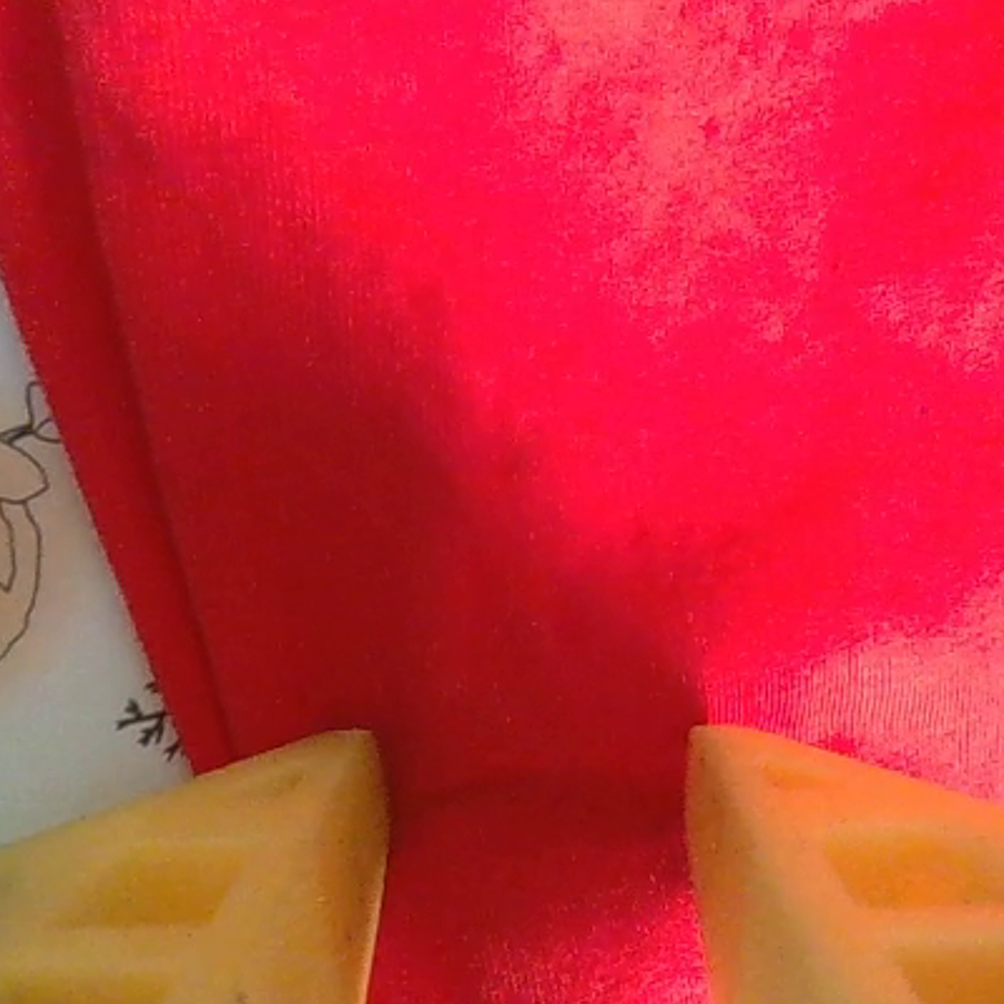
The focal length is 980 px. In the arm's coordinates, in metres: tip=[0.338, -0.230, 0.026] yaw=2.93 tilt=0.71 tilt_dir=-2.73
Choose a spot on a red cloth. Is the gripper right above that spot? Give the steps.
Red cloth: at (633, 274)
Going straight down, the gripper lands at: (534, 771)
Gap right in the picture ~ 0.009 m
Gap up in the picture ~ 0.047 m
Picture right, in the arm's axes = (cos(yaw), sin(yaw)) = (cos(2.93), sin(2.93)) = (-0.978, 0.210)
Picture up, in the arm's axes = (-sin(yaw), cos(yaw)) = (-0.210, -0.978)
Move = gap right * picture right + gap up * picture up = 0.009 * (-0.978, 0.210) + 0.047 * (-0.210, -0.978) = (-0.019, -0.044) m
Target = tip + move = (0.338, -0.230) + (-0.019, -0.044) = (0.319, -0.274) m
Distance to move = sqrt((-0.019)**2 + (-0.044)**2) = 0.048 m
Lined up (within 0.02 m)? 0.048 >= 0.02, so no
